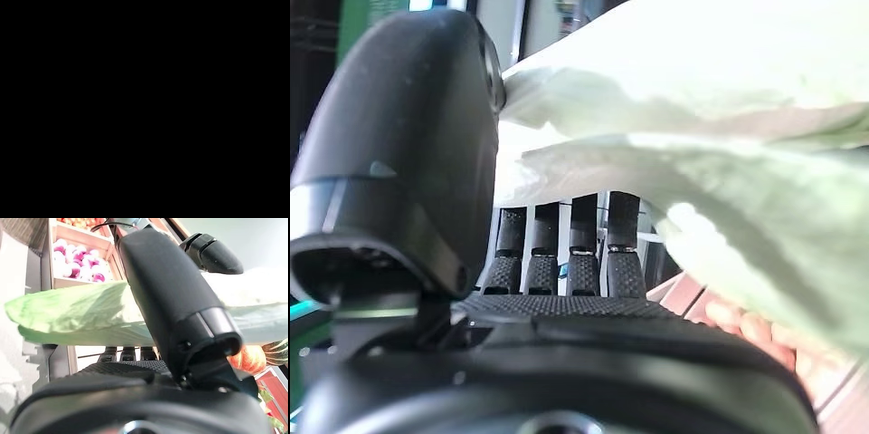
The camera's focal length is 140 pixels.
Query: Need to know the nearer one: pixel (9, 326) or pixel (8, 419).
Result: Of pixel (9, 326) and pixel (8, 419), the shallower in depth is pixel (8, 419).
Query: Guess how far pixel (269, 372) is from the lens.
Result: Pixel (269, 372) has a depth from the camera of 520 mm.
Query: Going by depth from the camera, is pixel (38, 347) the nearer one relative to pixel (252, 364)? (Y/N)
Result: N.
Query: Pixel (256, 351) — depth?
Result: From the viewpoint of this photo, pixel (256, 351) is 421 mm away.
